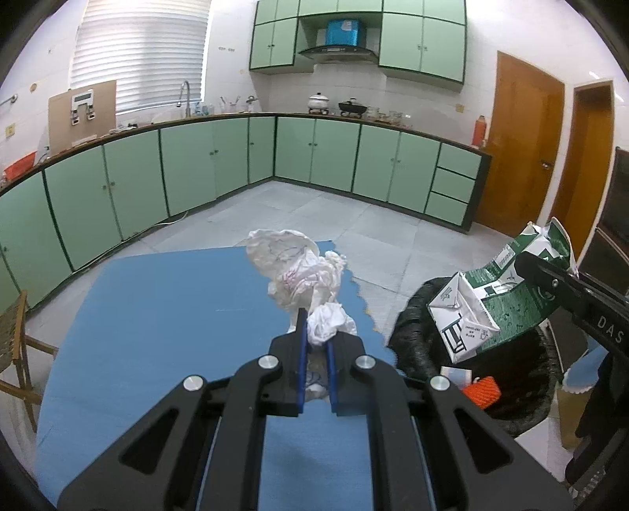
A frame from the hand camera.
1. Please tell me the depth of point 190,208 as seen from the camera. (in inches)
69.0 inches, roughly.
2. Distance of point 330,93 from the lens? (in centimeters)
I'd estimate 235.4 centimeters.
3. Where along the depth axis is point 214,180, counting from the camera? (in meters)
That's 1.877 meters.
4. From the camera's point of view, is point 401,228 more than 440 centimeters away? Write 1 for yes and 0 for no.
0
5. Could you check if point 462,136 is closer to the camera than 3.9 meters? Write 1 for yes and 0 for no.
1
